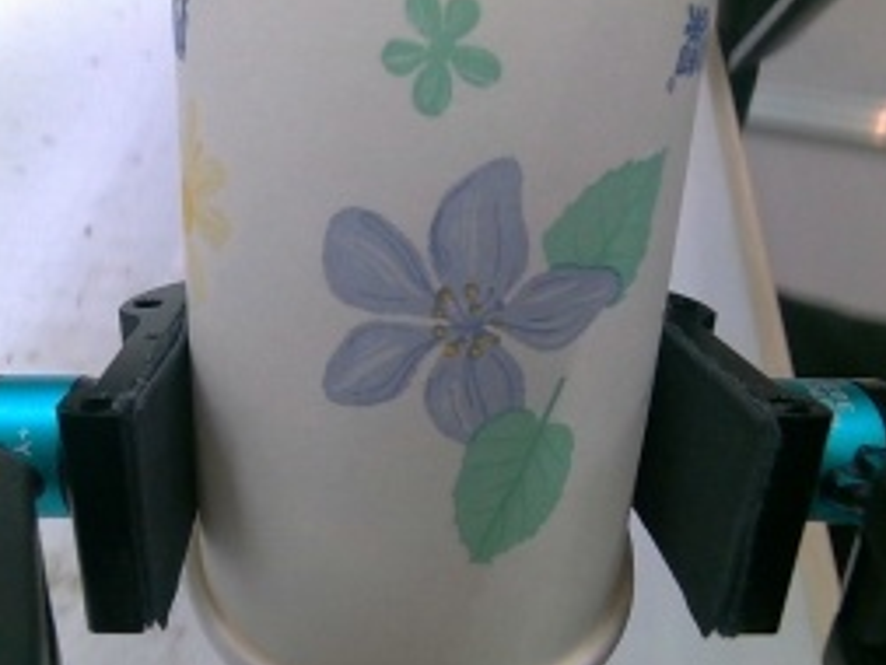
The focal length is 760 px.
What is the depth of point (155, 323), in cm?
9.5
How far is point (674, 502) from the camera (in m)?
0.091
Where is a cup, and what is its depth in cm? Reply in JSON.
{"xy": [418, 169], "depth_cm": 6.6}
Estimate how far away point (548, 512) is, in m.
0.080
